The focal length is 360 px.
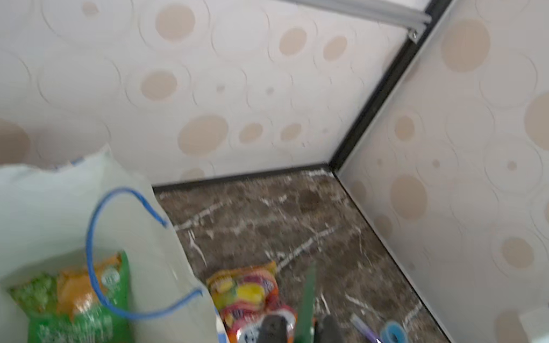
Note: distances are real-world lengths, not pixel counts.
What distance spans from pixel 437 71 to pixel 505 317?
49.5 cm

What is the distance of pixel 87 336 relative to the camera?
44.9 centimetres

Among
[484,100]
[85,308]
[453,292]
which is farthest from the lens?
[453,292]

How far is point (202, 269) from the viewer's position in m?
0.661

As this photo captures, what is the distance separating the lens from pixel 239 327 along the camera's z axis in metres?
0.569

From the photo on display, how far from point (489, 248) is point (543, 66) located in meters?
0.353

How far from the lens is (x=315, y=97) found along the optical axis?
0.807 metres

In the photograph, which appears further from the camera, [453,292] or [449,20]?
[453,292]

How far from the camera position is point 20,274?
0.435m

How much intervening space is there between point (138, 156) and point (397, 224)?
62.6cm

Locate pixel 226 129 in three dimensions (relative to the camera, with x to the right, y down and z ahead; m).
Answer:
(-0.097, -0.085, 0.750)

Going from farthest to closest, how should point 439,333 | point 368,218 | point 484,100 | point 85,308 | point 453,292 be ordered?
point 368,218 → point 453,292 → point 439,333 → point 484,100 → point 85,308

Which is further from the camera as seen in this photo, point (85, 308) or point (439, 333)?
point (439, 333)

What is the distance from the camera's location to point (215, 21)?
1.811 feet

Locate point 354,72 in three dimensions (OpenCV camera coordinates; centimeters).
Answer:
(18.6, -21.6, 80.4)

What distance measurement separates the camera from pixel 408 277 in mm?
910

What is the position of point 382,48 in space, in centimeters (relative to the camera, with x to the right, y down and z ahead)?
(24.6, -26.4, 78.3)

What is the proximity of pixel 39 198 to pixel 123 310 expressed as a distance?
174 mm

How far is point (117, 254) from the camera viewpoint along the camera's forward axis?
463mm

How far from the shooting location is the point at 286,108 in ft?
2.581

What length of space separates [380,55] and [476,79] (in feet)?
0.686

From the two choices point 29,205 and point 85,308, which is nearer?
point 29,205

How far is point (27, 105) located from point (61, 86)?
4.9 cm
